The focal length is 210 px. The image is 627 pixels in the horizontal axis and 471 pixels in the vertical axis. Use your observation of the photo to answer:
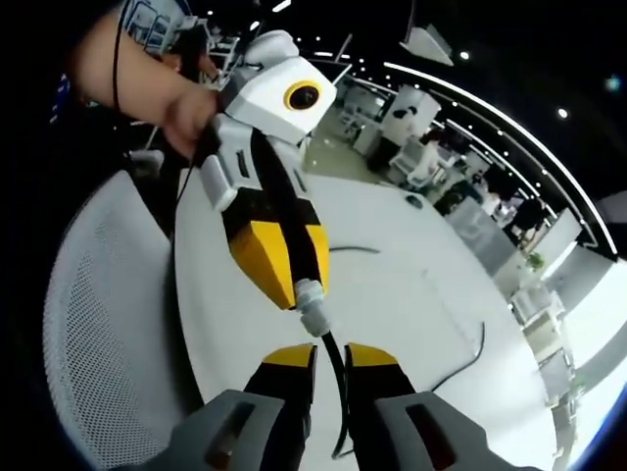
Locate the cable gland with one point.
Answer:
(309, 302)

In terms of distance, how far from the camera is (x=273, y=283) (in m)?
0.101

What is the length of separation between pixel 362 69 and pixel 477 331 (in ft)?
20.022

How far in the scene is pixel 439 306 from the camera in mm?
470

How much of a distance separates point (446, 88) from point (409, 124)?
6.115ft

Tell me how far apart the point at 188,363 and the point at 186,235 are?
0.729 ft

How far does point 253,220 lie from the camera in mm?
98

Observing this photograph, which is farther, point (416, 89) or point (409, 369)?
point (416, 89)

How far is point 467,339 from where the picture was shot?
424 mm

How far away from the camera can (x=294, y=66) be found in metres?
0.096

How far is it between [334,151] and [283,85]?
11.468 ft

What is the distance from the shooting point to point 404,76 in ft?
11.543

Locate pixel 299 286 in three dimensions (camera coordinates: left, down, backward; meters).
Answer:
(0.013, 0.023, -0.110)

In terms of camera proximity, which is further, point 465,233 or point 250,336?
point 465,233

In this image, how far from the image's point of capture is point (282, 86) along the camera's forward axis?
10.3 cm

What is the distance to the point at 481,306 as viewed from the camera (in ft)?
1.875

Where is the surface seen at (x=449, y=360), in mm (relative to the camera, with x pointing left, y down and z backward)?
(-287, 265, -352)

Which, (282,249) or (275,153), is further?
(275,153)
